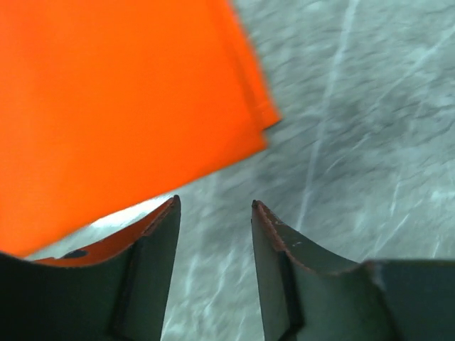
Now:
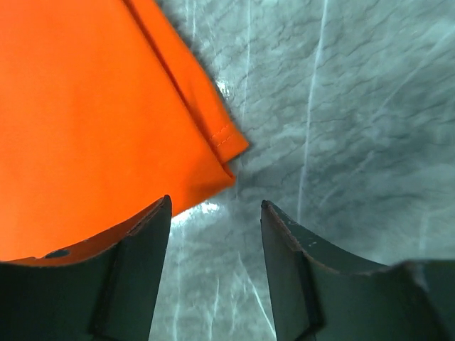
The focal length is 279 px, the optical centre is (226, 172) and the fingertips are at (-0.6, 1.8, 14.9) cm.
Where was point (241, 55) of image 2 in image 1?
[282, 46]
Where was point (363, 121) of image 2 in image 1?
[364, 110]
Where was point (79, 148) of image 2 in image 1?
[141, 102]
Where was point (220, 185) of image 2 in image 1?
[253, 149]
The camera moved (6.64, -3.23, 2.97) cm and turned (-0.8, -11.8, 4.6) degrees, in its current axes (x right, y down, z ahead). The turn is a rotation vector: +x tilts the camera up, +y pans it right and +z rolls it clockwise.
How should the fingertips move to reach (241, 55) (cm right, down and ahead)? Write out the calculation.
Match in image 1: (282, 46)
Lens distortion: small
Corrected for the turn = (282, 46) rotated by (0.8, 11.8, -4.6) degrees = (334, 26)
Parallax in x = 334 - 241 = 93 px
Pixels from centre = 334 - 226 = 108 px
Depth = (focal length · move right - pixels from centre · move ahead) / parallax = (279 · 6.64 - 108 · 2.97) / 93 = (1852.56 - 320.76) / 93 = 1531.8 / 93 = 16.5 cm
Right of the camera = (x - centre x) · depth / focal length = (241 - 226) · 16.5 / 279 = 0.9 cm
Down from the camera = (y - centre y) · depth / focal length = (55 - 172) · 16.5 / 279 = -6.9 cm
Offset = (right, down, depth) - fingertips = (0.9, -6.9, 16.5) - (-0.6, 1.8, 14.9) = (1.5, -8.7, 1.6) cm
Between the fingers? no
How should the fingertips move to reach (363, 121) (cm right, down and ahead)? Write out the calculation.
Match in image 1: (364, 110)
Lens distortion: small
Corrected for the turn = (364, 110) rotated by (0.8, 11.8, -4.6) degrees = (439, 82)
Parallax in x = 439 - 363 = 76 px
Pixels from centre = 439 - 226 = 213 px
Depth = (focal length · move right - pixels from centre · move ahead) / parallax = (279 · 6.64 - 213 · 2.97) / 76 = (1852.56 - 632.61) / 76 = 1219.95 / 76 = 16.1 cm
Right of the camera = (x - centre x) · depth / focal length = (363 - 226) · 16.1 / 279 = 7.9 cm
Down from the camera = (y - centre y) · depth / focal length = (121 - 172) · 16.1 / 279 = -2.9 cm
Offset = (right, down, depth) - fingertips = (7.9, -2.9, 16.1) - (-0.6, 1.8, 14.9) = (8.5, -4.7, 1.2) cm
Between the fingers? no
